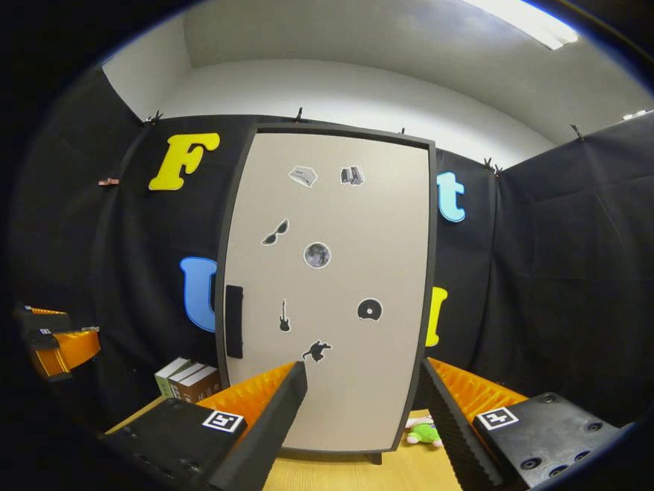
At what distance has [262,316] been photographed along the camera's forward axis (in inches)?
15.41

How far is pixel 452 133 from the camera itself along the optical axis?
112.9cm

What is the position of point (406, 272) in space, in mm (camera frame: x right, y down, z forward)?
(140, 54, 402)

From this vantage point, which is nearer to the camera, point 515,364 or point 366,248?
point 366,248

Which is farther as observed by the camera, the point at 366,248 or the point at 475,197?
the point at 475,197

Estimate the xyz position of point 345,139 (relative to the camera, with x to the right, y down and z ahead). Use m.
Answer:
(0.031, -0.247, 0.445)

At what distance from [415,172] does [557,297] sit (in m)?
0.817

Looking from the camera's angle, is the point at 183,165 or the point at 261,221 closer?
the point at 261,221

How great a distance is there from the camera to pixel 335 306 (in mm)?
396

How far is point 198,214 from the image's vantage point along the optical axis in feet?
2.846

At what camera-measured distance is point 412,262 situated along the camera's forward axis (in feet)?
1.327

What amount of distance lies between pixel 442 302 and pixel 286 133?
3.190 ft

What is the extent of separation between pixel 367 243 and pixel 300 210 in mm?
137

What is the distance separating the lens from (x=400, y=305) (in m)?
0.394

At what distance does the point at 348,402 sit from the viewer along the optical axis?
0.369 metres

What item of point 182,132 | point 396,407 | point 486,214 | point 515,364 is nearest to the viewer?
point 396,407

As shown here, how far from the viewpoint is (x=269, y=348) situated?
383 millimetres

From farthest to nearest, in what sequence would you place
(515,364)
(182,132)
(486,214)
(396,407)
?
(486,214) > (182,132) > (515,364) > (396,407)

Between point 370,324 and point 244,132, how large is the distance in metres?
1.035

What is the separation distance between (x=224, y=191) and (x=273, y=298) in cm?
70.1

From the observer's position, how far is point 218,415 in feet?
0.219

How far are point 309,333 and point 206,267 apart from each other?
1.981 feet

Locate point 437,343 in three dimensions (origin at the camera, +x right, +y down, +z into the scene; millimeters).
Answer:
(502, 518, 934)
